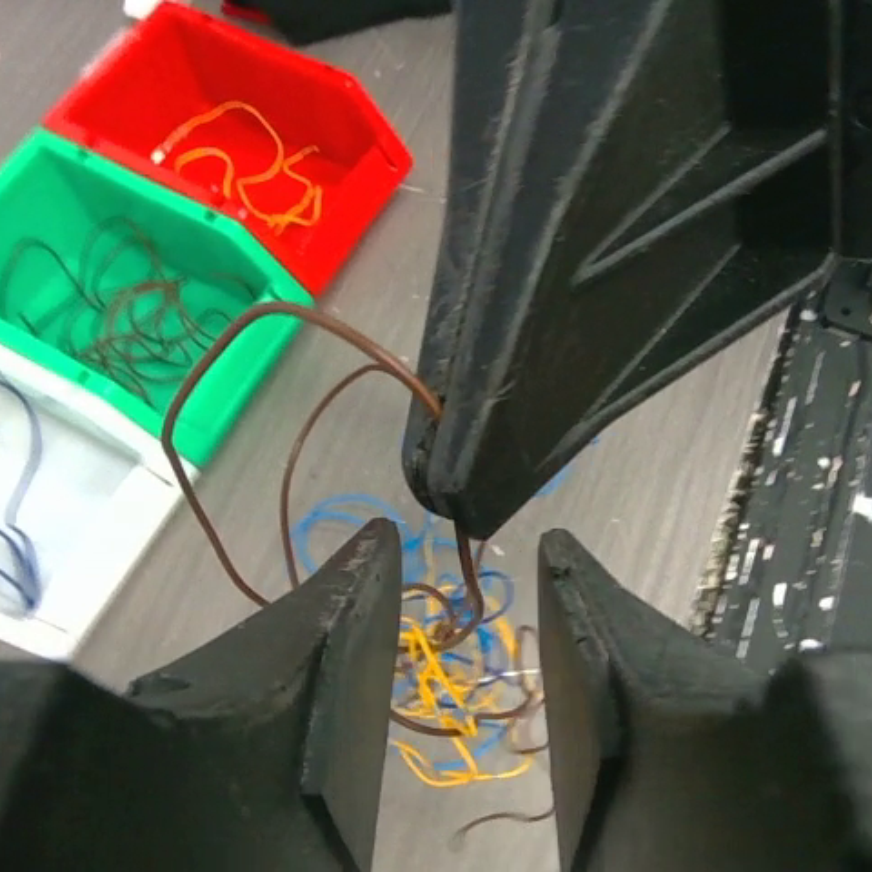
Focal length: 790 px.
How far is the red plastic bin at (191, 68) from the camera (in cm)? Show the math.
Real span ~ 18.4 cm
Edge pixels: (115, 49), (377, 212)
Span in pixels = sqrt((377 - 115)**2 + (212 - 49)**2) = 309 px
Distance = focal length * real span / span in pixels = 790 * 18.4 / 309 = 47.0 cm
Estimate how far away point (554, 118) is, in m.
0.101
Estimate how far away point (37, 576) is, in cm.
43.6
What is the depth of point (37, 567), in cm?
43.8
